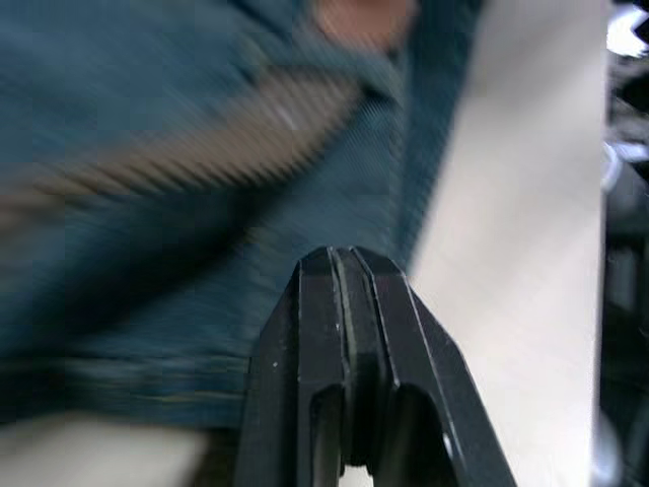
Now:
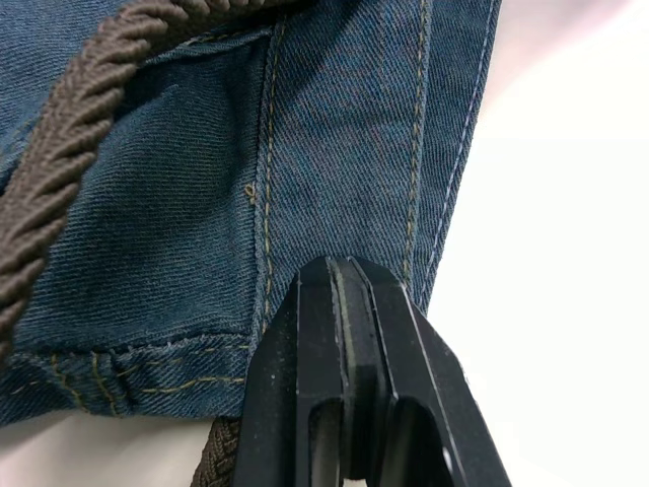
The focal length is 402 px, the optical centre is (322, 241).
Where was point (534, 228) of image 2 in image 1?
[467, 300]
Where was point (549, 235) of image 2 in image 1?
[477, 306]
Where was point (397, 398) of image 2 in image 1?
on the gripper
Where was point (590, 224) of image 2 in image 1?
[508, 299]
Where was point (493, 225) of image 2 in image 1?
[436, 295]
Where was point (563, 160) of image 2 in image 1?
[490, 248]
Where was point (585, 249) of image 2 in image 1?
[503, 318]
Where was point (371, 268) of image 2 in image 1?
on the gripper
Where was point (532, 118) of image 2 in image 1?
[469, 213]
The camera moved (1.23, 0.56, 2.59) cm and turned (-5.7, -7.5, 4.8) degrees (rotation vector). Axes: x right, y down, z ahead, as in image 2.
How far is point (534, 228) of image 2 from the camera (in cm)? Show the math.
Match in image 1: (467, 300)
Lens distortion: small
Without the rotation = (467, 300) rotated by (5.7, 7.5, -4.8) degrees = (531, 247)
Parallax in y = 247 - 228 = 19 px
Pixels from centre = 247 - 241 = 6 px
Depth = (focal length * move down - pixels from centre * move ahead) / parallax = (402 * 0.56 - 6 * 2.59) / 19 = (225.12 - 15.54) / 19 = 209.58 / 19 = 11.0 cm
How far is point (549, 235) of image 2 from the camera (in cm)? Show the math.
Match in image 1: (477, 306)
Lens distortion: small
Without the rotation = (477, 306) rotated by (5.7, 7.5, -4.8) degrees = (543, 252)
Parallax in y = 252 - 235 = 17 px
Pixels from centre = 252 - 241 = 11 px
Depth = (focal length * move down - pixels from centre * move ahead) / parallax = (402 * 0.56 - 11 * 2.59) / 17 = (225.12 - 28.49) / 17 = 196.63 / 17 = 11.6 cm
